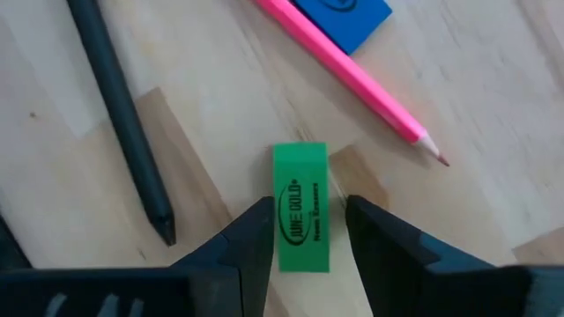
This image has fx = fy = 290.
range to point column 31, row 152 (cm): 11.5
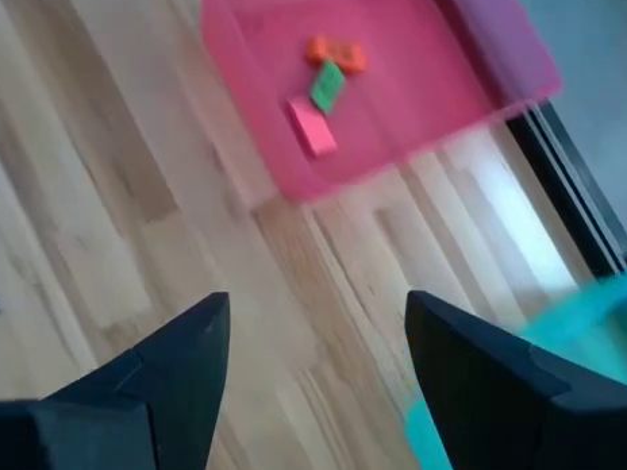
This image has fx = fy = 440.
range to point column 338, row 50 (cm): 37.3
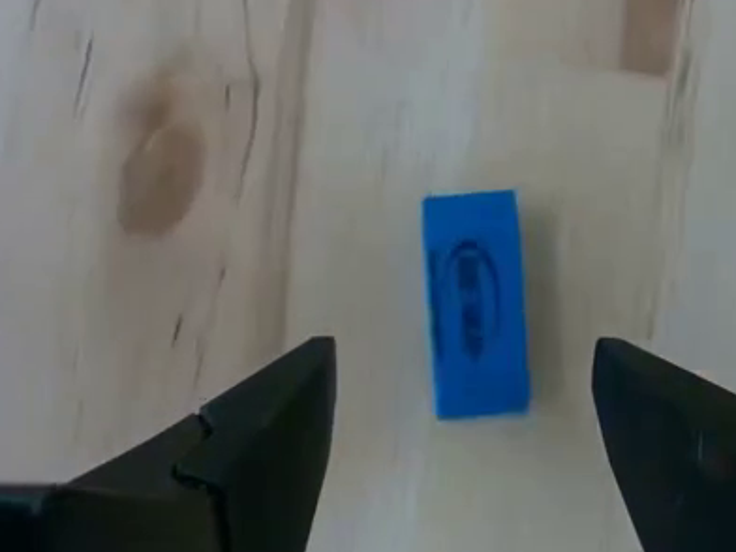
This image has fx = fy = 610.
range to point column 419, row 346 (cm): 14.2
